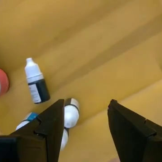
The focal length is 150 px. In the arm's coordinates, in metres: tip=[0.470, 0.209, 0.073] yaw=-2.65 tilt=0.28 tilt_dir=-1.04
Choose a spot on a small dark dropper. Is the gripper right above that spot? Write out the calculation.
Small dark dropper: pixel (37, 84)
Spot straight below the gripper: (84, 94)
Gap right in the picture ≈ -0.053 m
Gap up in the picture ≈ 0.014 m
Picture right, in the arm's axes = (cos(yaw), sin(yaw)) = (cos(-2.65), sin(-2.65)) = (-0.882, -0.472)
Picture up, in the arm's axes = (-sin(yaw), cos(yaw)) = (0.472, -0.882)
Move = gap right · picture right + gap up · picture up = -0.053 · (-0.882, -0.472) + 0.014 · (0.472, -0.882) = (0.053, 0.013) m
Goal = tip + move = (0.470, 0.209) + (0.053, 0.013) = (0.523, 0.222) m
Distance to move = √(0.053² + 0.013²) = 0.055 m
Lined up (within 0.02 m)? 0.055 ≥ 0.02, so no
